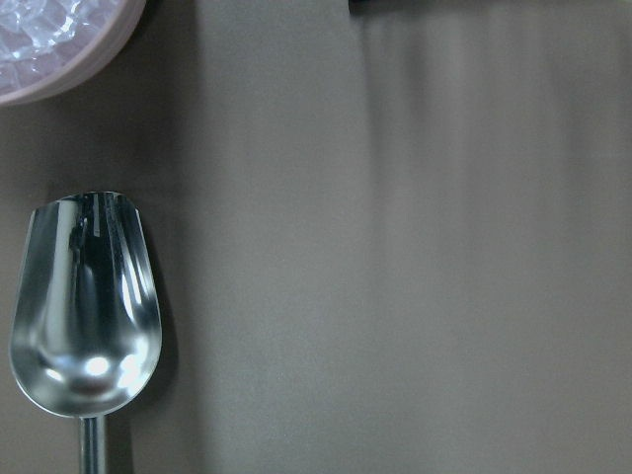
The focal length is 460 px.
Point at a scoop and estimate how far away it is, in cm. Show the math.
Pixel: (86, 335)
Endpoints: (75, 417), (107, 191)
Span in the image = √((107 − 75)² + (417 − 191)²) = 228 px
Actual span ≈ 14.9 cm
Distance from the camera = focal length × actual span / span in the image = 460 × 14.9 / 228 = 30.1 cm
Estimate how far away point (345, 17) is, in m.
0.323
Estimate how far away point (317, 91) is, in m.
0.327
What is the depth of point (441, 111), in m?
0.334
